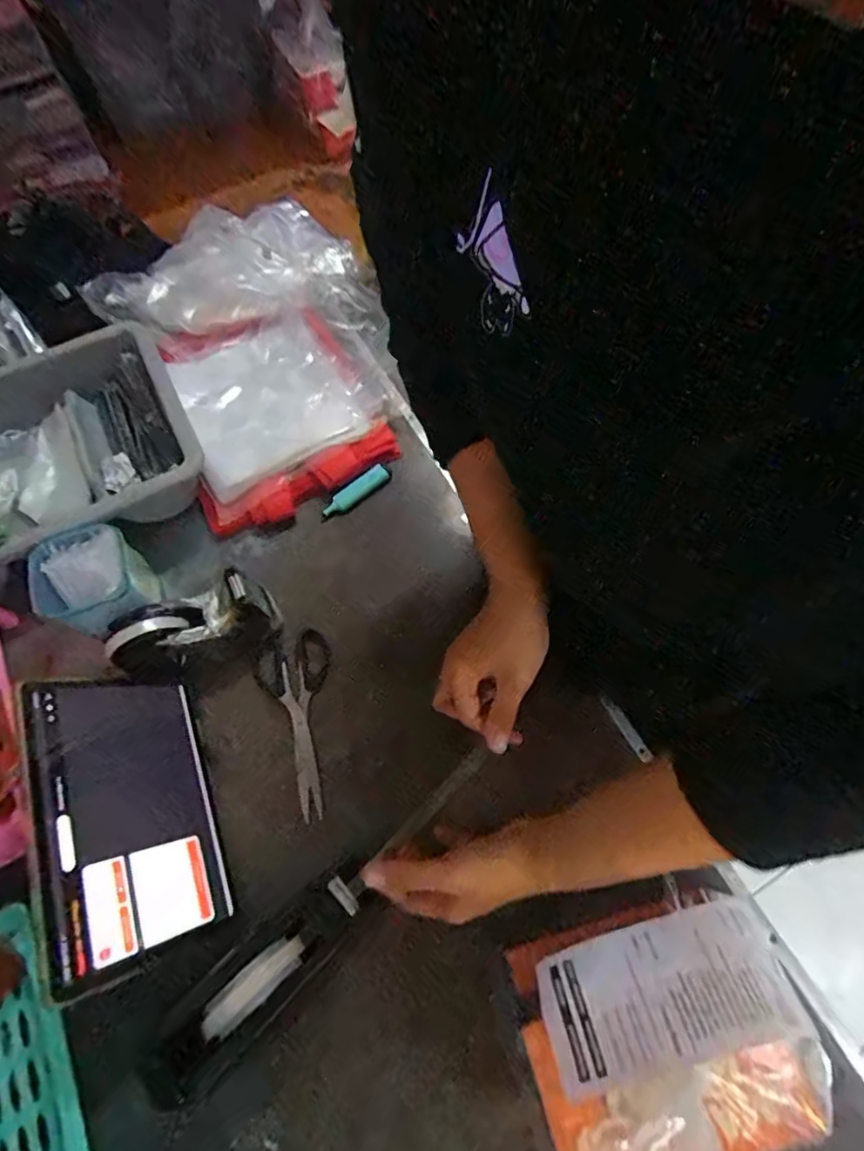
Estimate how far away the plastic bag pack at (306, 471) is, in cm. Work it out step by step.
Edge pixels: (223, 334), (275, 528)
Actual span across the view ≈ 27.5 cm
Apparent span = √((275 - 223)² + (528 - 334)²) = 201 px
Focal length ≈ 560 px
Distance = focal length × actual span / apparent span = 560 × 27.5 / 201 = 76.6 cm
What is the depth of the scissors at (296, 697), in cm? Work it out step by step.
Edge pixels: (313, 629), (304, 822)
Actual span across the view ≈ 20.9 cm
Apparent span = √((313 - 304)² + (822 - 629)²) = 193 px
Distance = focal length × actual span / apparent span = 560 × 20.9 / 193 = 60.6 cm
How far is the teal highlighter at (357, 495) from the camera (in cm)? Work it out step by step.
Edge pixels: (321, 518), (388, 468)
Actual span across the view ≈ 10.6 cm
Apparent span = √((388 - 321)² + (518 - 468)²) = 84 px
Distance = focal length × actual span / apparent span = 560 × 10.6 / 84 = 70.7 cm
